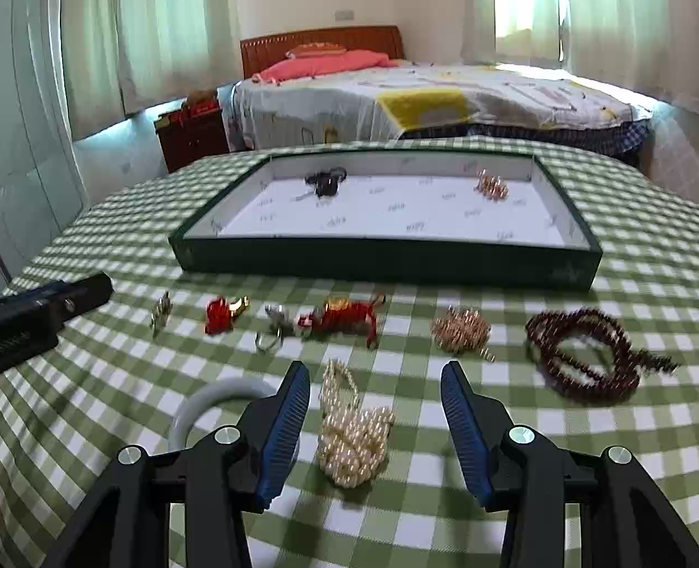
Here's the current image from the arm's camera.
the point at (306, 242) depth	227 millimeters
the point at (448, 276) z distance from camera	218 millimeters
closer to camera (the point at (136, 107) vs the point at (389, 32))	the point at (136, 107)
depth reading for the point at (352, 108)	680 millimeters
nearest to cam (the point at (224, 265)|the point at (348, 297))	the point at (348, 297)
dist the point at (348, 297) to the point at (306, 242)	46 millimeters
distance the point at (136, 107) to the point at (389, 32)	2128 millimeters
